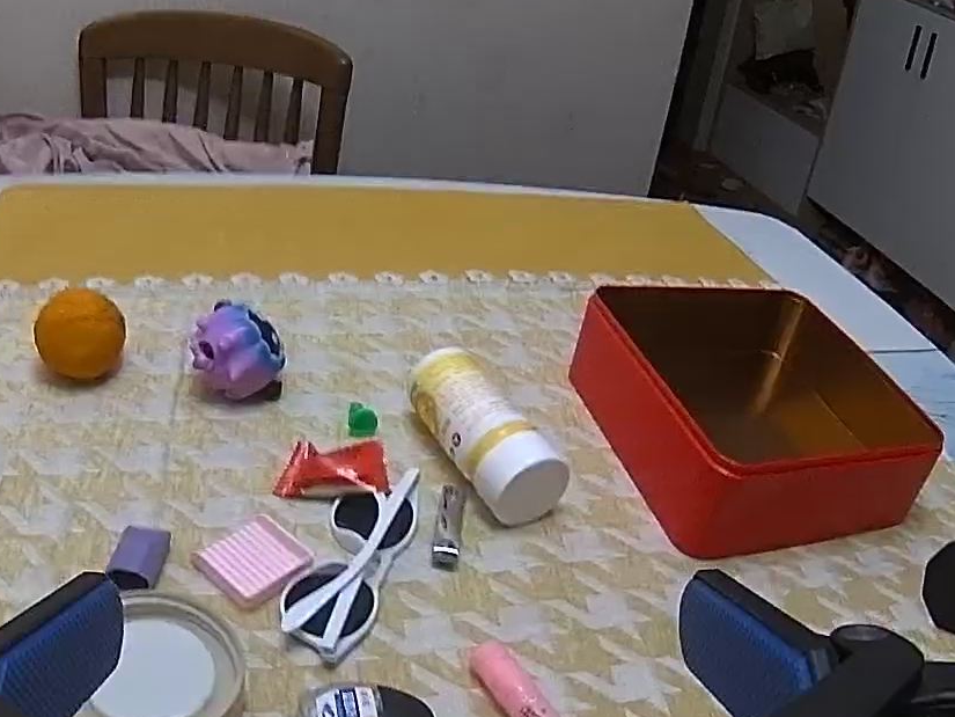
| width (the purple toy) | 5 cm |
